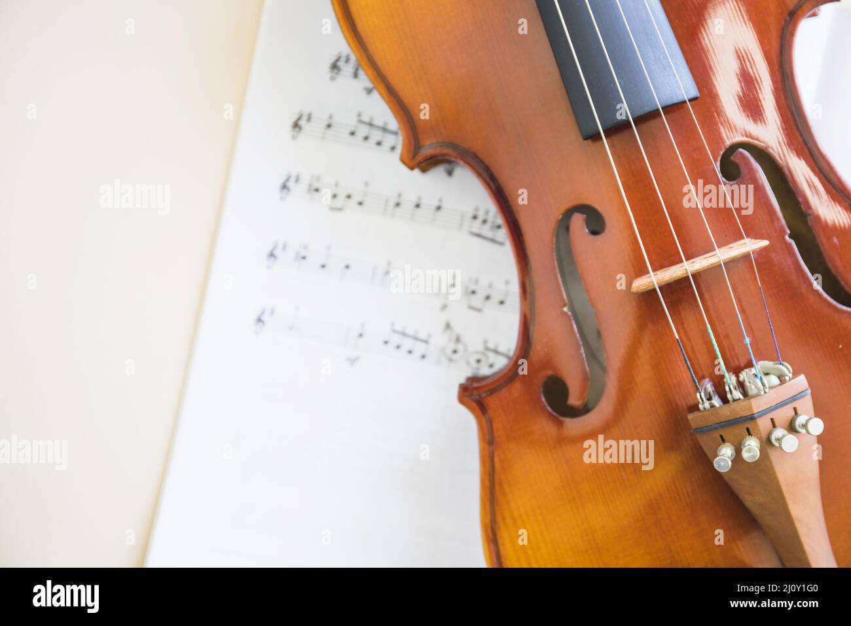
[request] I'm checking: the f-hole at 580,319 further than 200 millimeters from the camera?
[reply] yes
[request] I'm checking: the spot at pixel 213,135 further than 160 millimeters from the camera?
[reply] yes
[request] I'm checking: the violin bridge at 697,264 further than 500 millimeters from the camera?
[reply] no
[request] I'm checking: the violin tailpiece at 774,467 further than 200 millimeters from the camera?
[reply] yes
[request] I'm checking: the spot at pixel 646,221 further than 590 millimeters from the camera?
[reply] no
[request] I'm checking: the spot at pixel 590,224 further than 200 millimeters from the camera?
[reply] yes
